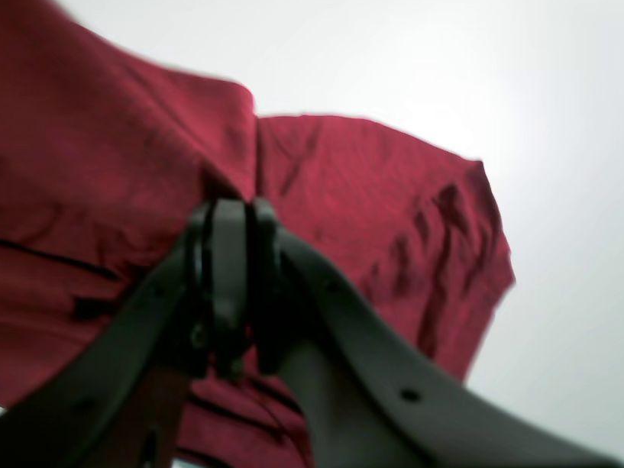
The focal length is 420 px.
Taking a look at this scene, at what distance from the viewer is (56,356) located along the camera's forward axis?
194 mm

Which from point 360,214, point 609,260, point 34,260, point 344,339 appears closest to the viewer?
point 344,339

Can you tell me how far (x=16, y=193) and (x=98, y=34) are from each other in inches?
3.66

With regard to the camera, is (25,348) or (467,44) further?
(467,44)

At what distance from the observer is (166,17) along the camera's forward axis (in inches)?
8.58

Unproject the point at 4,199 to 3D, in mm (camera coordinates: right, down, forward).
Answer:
(-136, -16, 167)

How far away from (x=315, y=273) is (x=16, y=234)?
0.161m

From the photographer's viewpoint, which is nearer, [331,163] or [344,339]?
[344,339]

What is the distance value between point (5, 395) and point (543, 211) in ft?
1.139

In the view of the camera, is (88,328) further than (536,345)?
No

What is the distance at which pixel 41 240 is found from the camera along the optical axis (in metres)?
0.175

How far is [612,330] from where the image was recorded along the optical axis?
0.346 m

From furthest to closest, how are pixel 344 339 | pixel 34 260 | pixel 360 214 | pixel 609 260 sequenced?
pixel 609 260 → pixel 360 214 → pixel 34 260 → pixel 344 339

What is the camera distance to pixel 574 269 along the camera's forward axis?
32.9cm

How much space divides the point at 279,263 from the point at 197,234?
0.066 feet

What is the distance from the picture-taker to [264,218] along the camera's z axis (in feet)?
0.337

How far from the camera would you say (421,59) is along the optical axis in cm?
27.6

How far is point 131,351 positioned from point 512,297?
296mm

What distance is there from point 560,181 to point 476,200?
8.1cm

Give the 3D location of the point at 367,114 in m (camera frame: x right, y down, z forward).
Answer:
(0.032, -0.071, 0.263)

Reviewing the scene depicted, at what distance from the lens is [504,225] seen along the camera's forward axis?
0.303m

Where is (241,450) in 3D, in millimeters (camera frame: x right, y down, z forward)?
(-39, 121, 227)

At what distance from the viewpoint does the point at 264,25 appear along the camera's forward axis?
0.238m
